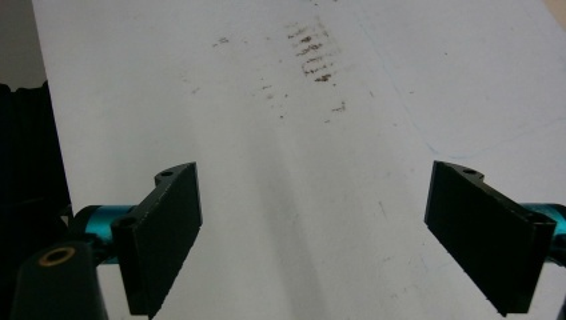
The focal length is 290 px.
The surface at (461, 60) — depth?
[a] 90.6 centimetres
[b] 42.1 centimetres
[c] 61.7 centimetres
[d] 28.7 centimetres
[d]
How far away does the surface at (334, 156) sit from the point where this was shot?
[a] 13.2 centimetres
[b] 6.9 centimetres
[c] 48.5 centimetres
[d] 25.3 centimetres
[d]
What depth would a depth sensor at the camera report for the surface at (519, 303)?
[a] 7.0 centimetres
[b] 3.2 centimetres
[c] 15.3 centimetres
[a]
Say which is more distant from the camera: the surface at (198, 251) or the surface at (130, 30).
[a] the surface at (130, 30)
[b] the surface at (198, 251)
[a]
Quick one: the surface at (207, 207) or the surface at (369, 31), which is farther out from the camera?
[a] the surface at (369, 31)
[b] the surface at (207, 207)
[a]
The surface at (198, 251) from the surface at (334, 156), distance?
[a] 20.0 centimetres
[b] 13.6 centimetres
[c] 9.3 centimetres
[b]
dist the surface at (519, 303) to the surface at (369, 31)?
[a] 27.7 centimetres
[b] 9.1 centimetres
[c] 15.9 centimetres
[a]
